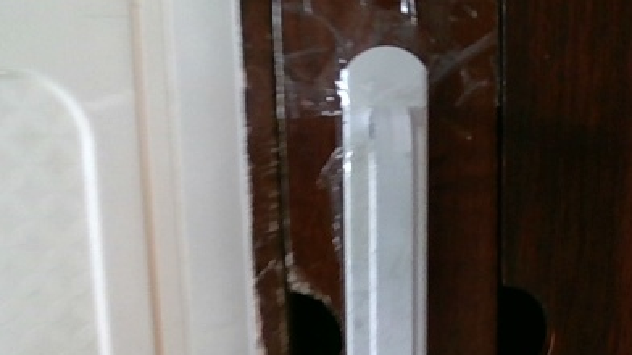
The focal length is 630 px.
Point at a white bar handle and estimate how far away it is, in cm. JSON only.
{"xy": [384, 92], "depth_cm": 22.1}
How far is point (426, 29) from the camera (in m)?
0.230
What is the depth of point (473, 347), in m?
0.247
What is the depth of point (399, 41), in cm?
22.9
